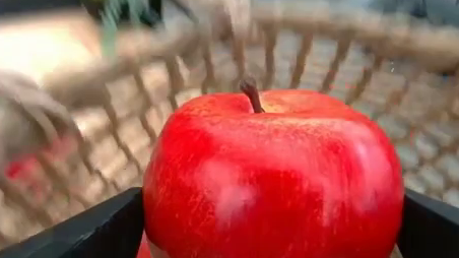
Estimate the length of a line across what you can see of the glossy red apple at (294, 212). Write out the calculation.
Real size: about 6.9 cm
Opposite edges: (144, 191), (399, 228)
Size in the image = sqrt((399 - 144)^2 + (228 - 191)^2) = 258 px
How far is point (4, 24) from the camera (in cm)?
51.7
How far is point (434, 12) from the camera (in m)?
2.235
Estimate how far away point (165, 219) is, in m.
0.083
